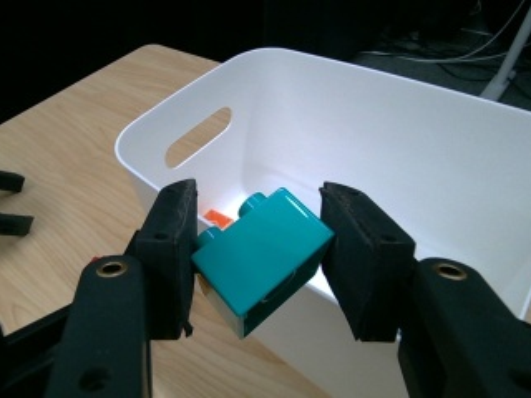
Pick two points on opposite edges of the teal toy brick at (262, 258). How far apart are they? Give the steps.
True size: about 2.4 cm
Edge pixels: (232, 224), (292, 292)
Size in pixels = sqrt((292 - 232)^2 + (292 - 224)^2) = 91 px
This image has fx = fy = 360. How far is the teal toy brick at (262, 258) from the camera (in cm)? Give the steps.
Distance from the camera = focal length * true size / size in pixels = 360 * 2.4 / 91 = 9.5 cm
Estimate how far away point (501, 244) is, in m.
0.264
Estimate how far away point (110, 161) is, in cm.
46.9
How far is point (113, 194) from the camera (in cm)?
42.4
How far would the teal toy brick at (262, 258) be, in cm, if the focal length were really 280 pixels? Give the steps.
Distance from the camera = focal length * true size / size in pixels = 280 * 2.4 / 91 = 7.4 cm
